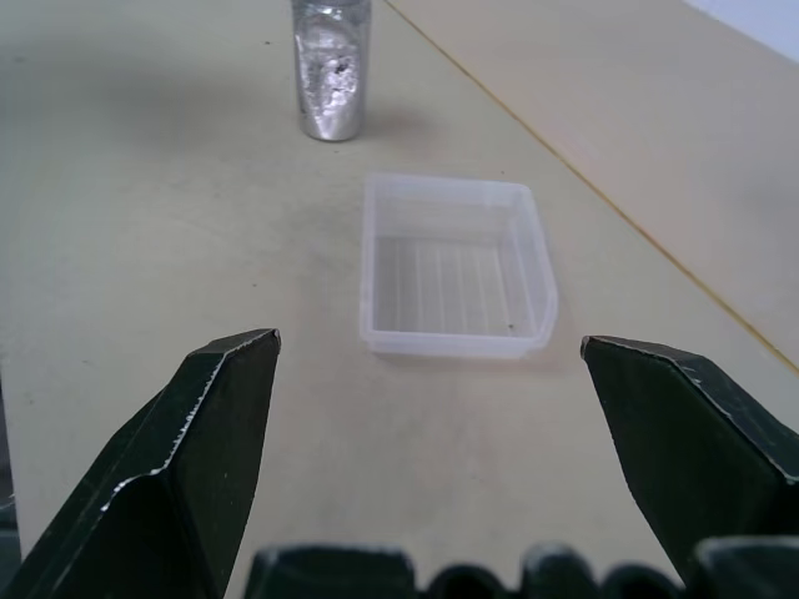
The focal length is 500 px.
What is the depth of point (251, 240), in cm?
30.2
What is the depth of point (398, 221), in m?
0.323
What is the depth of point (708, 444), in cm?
6.7
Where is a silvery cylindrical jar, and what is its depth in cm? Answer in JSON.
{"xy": [331, 28], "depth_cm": 30.9}
